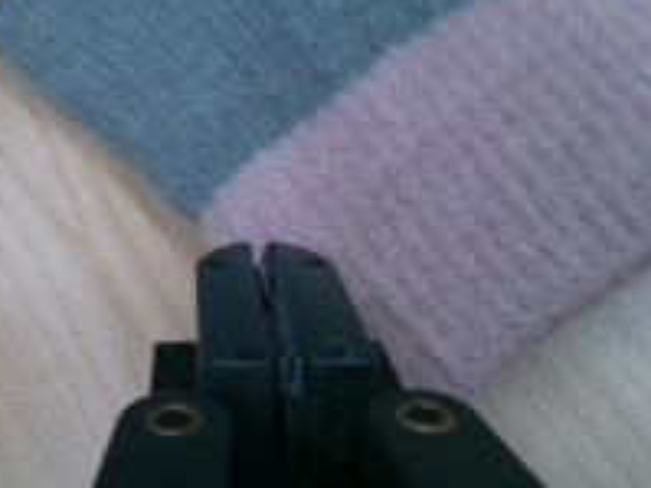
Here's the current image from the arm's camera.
### What is the direct line distance between the spot at (103, 224) and the pink cuff located at (518, 139)? I need it in millimeters.
Roughly 73 millimeters.

### Find out if the pink cuff located at (518, 139) is farther than 60 millimeters from the camera
(Y/N)
Y.

### Checking: how far is the spot at (165, 175) from my camera right now? I need it in millimeters.
Roughly 125 millimeters.

### Quick one: the spot at (462, 338) or the spot at (103, 224), which is farther out from the camera?
The spot at (103, 224).

### How far does the spot at (184, 158) lie from the point of view of this shot? I need it in millimeters.
Roughly 125 millimeters.

